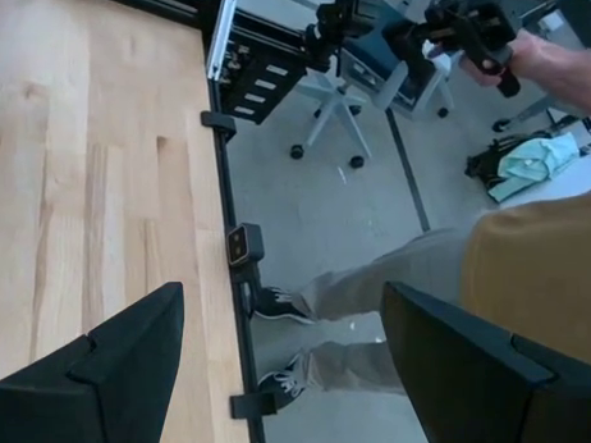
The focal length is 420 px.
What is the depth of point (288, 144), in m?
2.00
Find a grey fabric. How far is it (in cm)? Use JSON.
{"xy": [354, 366], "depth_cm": 113.4}
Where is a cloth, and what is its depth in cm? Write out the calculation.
Pixel: (541, 156)
Edges: (502, 176), (576, 142)
Apparent span = sqrt((576 - 502)^2 + (176 - 142)^2) = 81 px
Physical span: about 51.4 cm
Distance from the camera = focal length * physical span / apparent span = 420 * 51.4 / 81 = 266.5 cm
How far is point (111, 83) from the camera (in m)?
0.59
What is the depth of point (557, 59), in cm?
59.7
